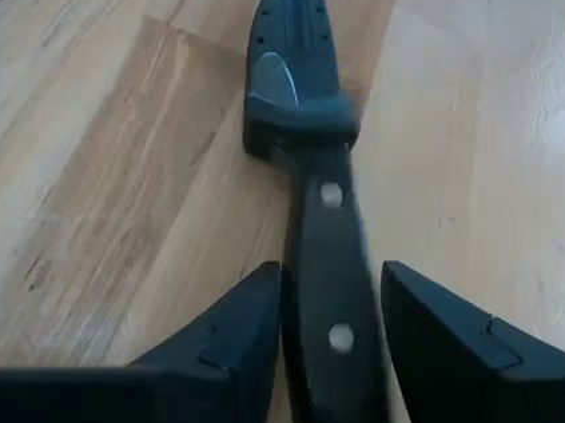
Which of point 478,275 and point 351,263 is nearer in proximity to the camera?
point 351,263

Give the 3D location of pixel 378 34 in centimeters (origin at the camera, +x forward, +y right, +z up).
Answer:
(17.5, 3.9, 7.3)

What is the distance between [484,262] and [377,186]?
4.3cm

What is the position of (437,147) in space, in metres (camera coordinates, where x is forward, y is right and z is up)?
(0.156, 0.057, 0.023)

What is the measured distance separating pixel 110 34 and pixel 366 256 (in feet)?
0.372

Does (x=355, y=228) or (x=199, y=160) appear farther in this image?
(x=199, y=160)

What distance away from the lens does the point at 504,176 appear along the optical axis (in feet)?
0.514

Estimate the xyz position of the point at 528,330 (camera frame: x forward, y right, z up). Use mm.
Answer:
(133, 77, -37)

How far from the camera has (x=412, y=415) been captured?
0.086m

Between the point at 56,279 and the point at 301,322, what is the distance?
0.208ft

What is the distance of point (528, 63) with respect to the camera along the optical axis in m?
0.188

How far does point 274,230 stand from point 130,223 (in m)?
0.040

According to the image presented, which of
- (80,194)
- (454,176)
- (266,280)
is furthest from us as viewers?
(454,176)

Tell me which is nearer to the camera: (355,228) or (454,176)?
(355,228)

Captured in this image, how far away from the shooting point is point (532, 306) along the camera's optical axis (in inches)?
5.36

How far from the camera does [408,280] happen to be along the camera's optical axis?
91 mm

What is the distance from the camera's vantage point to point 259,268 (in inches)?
3.93

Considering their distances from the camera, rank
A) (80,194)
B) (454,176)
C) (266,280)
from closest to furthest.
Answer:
(266,280)
(80,194)
(454,176)

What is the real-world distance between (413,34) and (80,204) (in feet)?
0.477

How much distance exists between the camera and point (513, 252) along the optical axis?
14.3cm

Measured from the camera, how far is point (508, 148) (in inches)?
6.42

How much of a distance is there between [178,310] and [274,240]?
3.3cm

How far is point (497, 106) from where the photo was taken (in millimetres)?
172
